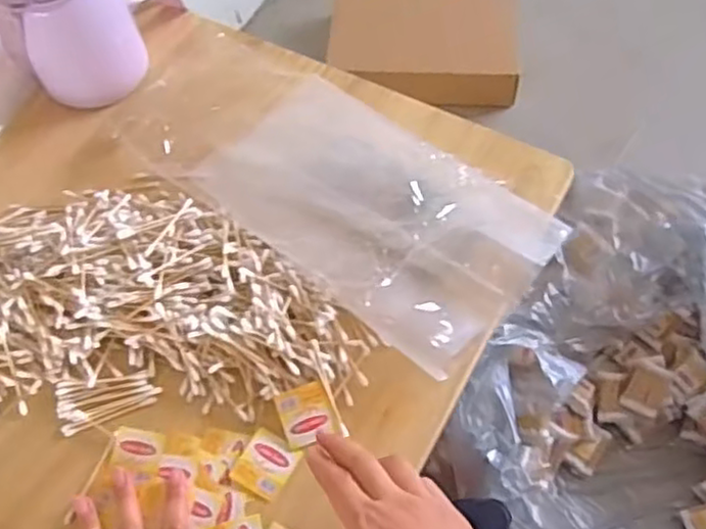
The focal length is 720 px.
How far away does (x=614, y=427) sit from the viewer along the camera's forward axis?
1019mm

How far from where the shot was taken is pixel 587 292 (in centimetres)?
102.4

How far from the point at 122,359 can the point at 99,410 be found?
0.04 m

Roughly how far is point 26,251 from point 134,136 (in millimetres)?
149

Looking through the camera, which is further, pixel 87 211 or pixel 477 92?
pixel 477 92

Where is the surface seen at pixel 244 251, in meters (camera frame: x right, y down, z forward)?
(-0.089, -0.011, 0.594)

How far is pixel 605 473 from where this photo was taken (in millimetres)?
1004

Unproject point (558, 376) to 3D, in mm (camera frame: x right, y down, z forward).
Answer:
(280, 153, 972)

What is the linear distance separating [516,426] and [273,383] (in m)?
0.50

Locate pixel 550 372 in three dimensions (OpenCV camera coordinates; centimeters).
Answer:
(27.0, 14.7, 97.5)

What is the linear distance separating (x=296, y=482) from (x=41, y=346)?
8.97 inches

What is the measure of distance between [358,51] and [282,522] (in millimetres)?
1043

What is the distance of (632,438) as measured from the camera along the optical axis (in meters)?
1.01

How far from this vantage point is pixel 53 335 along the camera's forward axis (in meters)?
0.56

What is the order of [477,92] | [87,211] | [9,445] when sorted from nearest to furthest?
[9,445] < [87,211] < [477,92]

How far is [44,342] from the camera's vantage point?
56.5 centimetres

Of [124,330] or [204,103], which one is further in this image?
[204,103]

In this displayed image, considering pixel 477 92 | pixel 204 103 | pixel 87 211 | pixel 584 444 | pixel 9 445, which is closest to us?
pixel 9 445

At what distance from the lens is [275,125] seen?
0.67 meters

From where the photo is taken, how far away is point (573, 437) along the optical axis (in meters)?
1.00

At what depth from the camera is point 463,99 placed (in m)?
1.37

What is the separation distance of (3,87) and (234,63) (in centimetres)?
22.8
